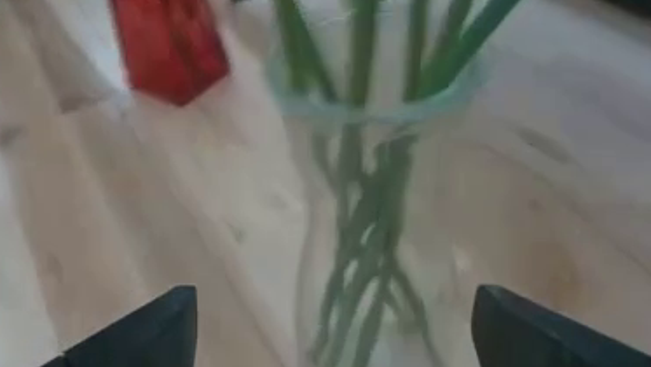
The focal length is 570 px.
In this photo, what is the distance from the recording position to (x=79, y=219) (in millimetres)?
286

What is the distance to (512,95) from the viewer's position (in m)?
0.34

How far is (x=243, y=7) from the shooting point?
440 millimetres

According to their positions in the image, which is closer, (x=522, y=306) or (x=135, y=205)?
(x=522, y=306)

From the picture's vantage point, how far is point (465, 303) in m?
0.24

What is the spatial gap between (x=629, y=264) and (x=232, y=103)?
229 millimetres

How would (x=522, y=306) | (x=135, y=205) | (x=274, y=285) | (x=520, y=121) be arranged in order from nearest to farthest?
(x=522, y=306)
(x=274, y=285)
(x=135, y=205)
(x=520, y=121)

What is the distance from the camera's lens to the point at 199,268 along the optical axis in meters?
0.26

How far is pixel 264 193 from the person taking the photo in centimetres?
29.3

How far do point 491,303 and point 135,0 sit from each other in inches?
11.47

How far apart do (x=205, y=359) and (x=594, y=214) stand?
7.43 inches

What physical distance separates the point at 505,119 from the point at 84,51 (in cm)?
29.8

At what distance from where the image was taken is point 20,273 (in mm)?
262

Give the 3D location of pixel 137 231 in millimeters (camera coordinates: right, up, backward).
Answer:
(-95, -24, -278)

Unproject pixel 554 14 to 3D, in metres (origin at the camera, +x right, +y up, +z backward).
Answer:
(0.154, 0.114, -0.402)

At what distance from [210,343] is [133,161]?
5.22 inches

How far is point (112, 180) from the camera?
12.06 inches

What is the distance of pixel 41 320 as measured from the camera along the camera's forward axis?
242mm

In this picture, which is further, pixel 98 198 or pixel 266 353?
pixel 98 198

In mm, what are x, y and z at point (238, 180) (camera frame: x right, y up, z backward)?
(-47, 1, -301)

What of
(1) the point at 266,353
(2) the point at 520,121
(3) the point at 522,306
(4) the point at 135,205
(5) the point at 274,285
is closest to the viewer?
(3) the point at 522,306

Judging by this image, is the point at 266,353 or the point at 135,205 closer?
the point at 266,353

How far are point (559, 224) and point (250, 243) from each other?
144 mm
